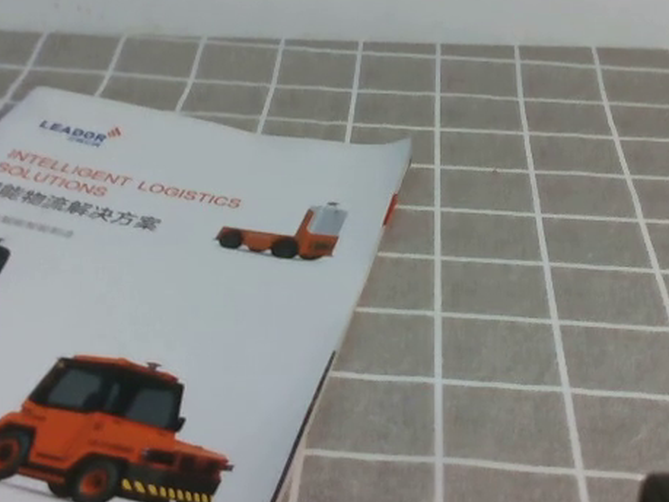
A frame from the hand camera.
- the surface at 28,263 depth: 0.394 m
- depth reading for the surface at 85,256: 0.399 m
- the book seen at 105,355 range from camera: 0.349 m
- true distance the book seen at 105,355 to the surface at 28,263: 0.073 m
